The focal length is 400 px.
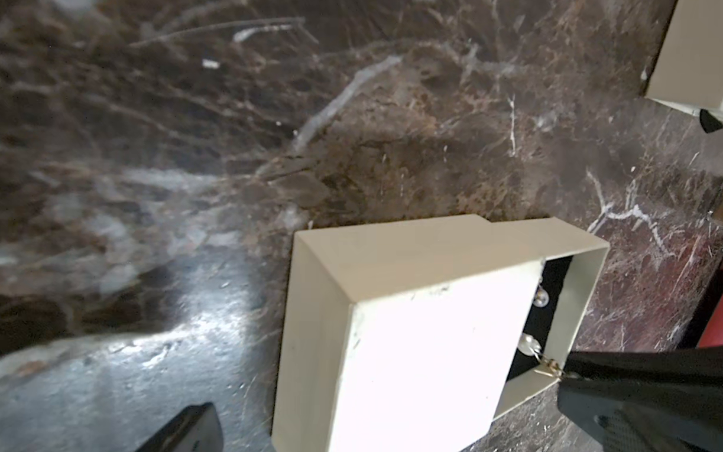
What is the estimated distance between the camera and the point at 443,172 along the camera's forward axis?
145mm

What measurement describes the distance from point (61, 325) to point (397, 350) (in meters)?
0.079

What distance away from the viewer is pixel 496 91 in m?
0.143

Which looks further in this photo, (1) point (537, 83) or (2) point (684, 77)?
(2) point (684, 77)

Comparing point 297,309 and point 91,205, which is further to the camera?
point 297,309

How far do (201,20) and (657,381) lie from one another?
0.179m

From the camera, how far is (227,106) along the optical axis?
100 mm

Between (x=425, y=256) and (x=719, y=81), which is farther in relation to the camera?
(x=719, y=81)

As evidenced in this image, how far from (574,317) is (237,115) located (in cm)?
17.7

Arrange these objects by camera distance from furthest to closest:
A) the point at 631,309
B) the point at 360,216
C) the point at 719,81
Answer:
1. the point at 631,309
2. the point at 719,81
3. the point at 360,216

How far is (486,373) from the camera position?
14.1 centimetres

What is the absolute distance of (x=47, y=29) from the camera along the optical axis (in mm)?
79

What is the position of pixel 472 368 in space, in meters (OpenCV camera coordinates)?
(0.039, 0.045, 0.134)

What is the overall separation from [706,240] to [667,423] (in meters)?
0.374

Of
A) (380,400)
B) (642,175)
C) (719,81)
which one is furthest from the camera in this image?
(642,175)

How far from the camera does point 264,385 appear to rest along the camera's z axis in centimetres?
14.1

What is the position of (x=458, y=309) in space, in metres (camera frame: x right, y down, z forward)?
(0.029, 0.023, 0.116)

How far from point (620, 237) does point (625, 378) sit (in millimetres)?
145

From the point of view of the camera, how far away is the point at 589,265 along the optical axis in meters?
0.180

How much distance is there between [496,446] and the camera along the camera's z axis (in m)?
0.271

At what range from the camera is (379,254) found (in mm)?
117

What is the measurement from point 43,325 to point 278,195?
0.058 meters

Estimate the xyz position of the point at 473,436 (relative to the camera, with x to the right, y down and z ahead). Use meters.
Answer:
(0.045, 0.077, 0.156)
